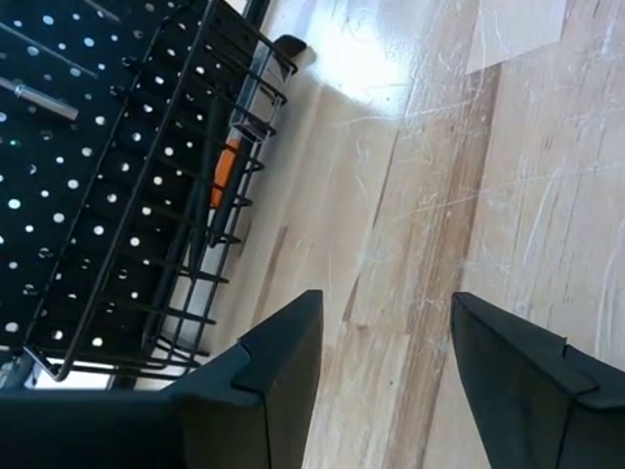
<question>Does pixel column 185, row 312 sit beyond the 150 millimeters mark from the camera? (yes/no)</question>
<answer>yes</answer>
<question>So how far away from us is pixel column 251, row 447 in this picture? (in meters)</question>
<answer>0.055</answer>
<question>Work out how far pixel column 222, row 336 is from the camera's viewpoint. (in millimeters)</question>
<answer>295</answer>
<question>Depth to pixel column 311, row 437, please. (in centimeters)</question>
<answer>19.0</answer>
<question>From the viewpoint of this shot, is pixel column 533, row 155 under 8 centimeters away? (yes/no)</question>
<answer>no</answer>
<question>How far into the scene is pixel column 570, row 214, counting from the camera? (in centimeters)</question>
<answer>12.9</answer>
